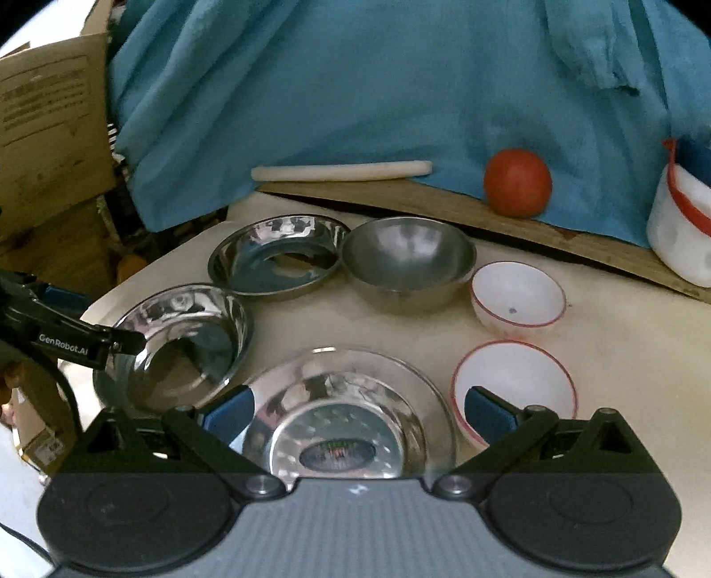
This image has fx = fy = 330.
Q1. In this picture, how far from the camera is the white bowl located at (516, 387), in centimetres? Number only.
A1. 21.2

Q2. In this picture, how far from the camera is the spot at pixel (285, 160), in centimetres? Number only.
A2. 39.1

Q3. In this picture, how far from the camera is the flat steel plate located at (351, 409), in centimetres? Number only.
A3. 22.5

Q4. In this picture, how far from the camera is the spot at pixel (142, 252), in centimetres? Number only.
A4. 34.7

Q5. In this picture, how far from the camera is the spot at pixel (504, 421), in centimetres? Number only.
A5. 9.6

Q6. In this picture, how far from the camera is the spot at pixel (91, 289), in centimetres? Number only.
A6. 30.0

